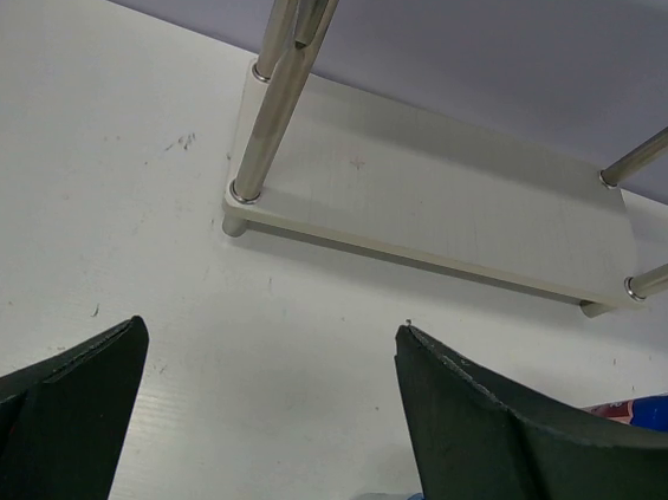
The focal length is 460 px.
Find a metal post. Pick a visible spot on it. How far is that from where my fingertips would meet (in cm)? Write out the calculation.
Where the fingertips would meet: pixel (269, 333), depth ≈ 14.9 cm
Metal post: pixel (293, 69), depth ≈ 30.1 cm
Ahead = object depth - fingertip depth = 30.1 - 14.9 = 15.2 cm
Right of the fingertips ≈ 1.0 cm
Down from the fingertips ≈ -15.4 cm
Total distance = √(ahead² + right² + down²) = √(15.2² + 1.0² + (-15.4)²) = 21.7 cm
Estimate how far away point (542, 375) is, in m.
0.520
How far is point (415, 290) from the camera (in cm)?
51.7
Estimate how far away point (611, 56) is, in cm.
52.5
